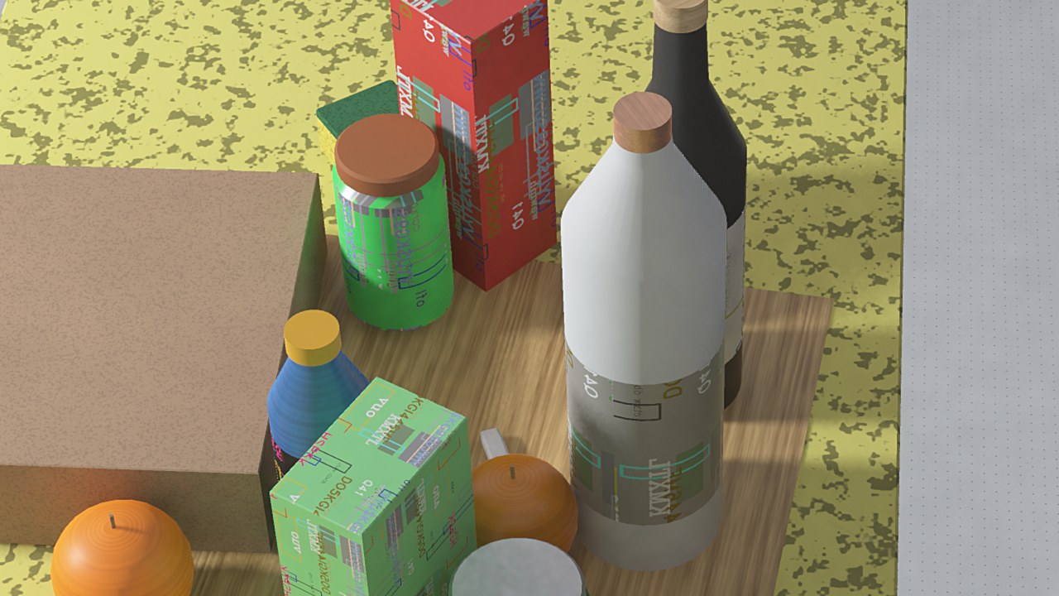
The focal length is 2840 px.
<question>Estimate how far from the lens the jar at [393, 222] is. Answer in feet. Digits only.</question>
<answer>5.6</answer>
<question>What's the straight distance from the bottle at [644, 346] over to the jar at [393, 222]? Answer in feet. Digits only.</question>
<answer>0.8</answer>
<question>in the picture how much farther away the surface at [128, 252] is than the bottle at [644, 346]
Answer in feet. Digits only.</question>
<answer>0.8</answer>
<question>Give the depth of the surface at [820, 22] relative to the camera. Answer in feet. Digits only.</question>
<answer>6.5</answer>
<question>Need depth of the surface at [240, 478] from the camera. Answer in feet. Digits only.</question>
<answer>5.3</answer>
